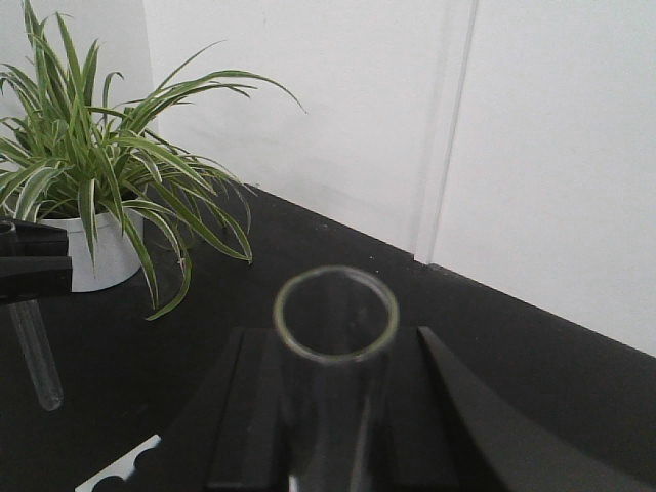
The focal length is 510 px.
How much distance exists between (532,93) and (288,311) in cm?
65.3

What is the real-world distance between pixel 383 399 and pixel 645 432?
62.5cm

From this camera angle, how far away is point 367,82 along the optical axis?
80.4cm

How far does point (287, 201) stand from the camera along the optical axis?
1.020m

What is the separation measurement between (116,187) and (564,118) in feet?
1.797

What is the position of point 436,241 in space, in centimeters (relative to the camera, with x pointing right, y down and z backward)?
(17.7, 2.0, -83.1)

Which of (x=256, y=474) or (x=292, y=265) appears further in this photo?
(x=292, y=265)

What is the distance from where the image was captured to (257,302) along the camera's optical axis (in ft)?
2.383

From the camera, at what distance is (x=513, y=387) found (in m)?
0.615

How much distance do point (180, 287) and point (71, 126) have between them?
10.28 inches

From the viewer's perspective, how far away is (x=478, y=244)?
2.576ft

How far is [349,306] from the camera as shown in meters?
0.099

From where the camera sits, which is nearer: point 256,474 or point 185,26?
point 256,474

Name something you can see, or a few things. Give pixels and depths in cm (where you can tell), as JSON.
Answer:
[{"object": "white pot", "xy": [108, 260], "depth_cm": 71.0}, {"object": "striped plant", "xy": [104, 174]}]

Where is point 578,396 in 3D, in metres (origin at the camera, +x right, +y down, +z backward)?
(0.299, 0.200, -0.610)

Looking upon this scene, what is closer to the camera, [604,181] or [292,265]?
[604,181]

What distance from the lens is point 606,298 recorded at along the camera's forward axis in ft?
2.271

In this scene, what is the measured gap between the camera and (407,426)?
3.32 inches
